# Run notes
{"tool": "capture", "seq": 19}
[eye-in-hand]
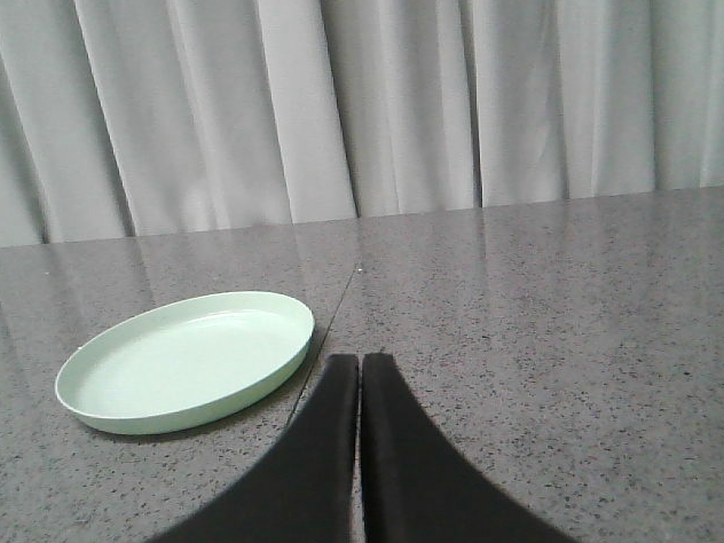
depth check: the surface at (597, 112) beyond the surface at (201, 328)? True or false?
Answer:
True
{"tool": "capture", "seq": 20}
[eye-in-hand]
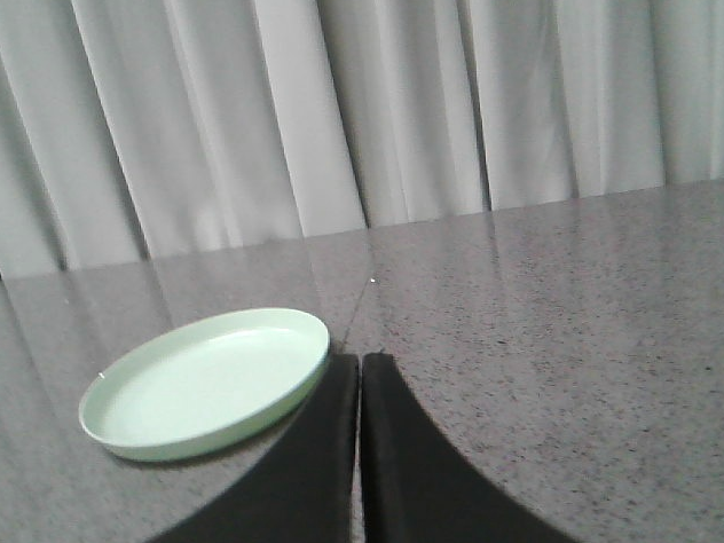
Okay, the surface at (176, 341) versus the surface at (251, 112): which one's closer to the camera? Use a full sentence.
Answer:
Between the surface at (176, 341) and the surface at (251, 112), the one more in the foreground is the surface at (176, 341).
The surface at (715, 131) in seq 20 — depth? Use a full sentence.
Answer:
The estimated depth of the surface at (715, 131) in seq 20 from the camera is 73.1 cm.
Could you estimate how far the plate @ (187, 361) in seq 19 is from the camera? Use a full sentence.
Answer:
The range from the camera to the plate @ (187, 361) in seq 19 is 44.2 cm.
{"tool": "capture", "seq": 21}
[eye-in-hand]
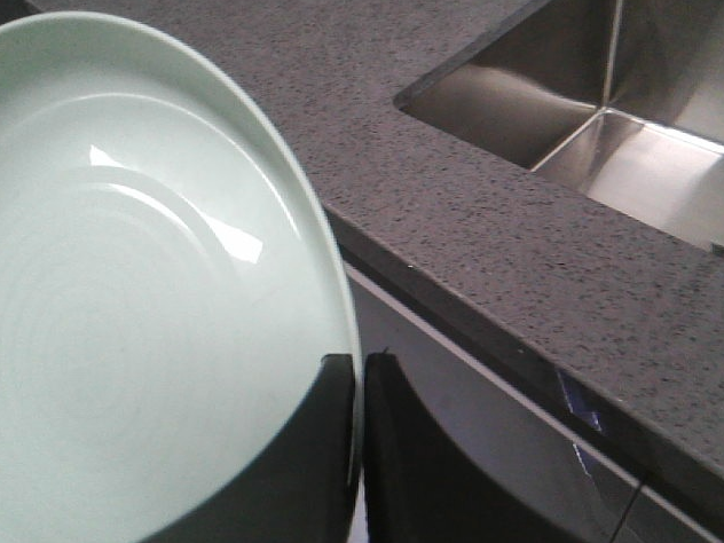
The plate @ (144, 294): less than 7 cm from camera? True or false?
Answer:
False
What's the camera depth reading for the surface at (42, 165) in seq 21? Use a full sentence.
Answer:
The distance from the camera to the surface at (42, 165) in seq 21 comes out to 17.4 cm.
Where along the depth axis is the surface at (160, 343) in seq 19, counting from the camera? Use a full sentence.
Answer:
The surface at (160, 343) in seq 19 sits 47.1 cm from the camera.
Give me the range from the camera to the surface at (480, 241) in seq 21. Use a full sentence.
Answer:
Along the camera's viewing axis, the surface at (480, 241) in seq 21 is 34.0 cm out.
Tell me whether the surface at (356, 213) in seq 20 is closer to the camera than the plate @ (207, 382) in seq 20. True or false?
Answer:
False
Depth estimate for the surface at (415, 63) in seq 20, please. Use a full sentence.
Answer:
The distance from the camera to the surface at (415, 63) in seq 20 comes out to 72.2 cm.
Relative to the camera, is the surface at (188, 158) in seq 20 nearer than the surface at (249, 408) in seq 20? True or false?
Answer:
False
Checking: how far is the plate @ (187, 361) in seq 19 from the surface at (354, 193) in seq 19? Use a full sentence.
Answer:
A straight line from the plate @ (187, 361) in seq 19 to the surface at (354, 193) in seq 19 would be 41.1 cm long.
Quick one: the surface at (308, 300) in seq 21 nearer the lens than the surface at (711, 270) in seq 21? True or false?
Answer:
True
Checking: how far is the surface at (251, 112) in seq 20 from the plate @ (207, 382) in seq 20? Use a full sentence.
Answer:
A string stretched from the surface at (251, 112) in seq 20 to the plate @ (207, 382) in seq 20 would measure 42.4 cm.
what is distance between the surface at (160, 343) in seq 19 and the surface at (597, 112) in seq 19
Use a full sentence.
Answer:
The vector from the surface at (160, 343) in seq 19 to the surface at (597, 112) in seq 19 has a length of 60.2 cm.
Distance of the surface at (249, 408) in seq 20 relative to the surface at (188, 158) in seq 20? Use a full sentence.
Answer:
The distance separating the surface at (188, 158) in seq 20 and the surface at (249, 408) in seq 20 is roughly 48.3 cm.
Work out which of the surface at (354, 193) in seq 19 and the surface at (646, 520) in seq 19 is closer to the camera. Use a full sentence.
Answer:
Weighing the surface at (354, 193) in seq 19 against the surface at (646, 520) in seq 19 for camera distance, the nearer is the surface at (646, 520) in seq 19.
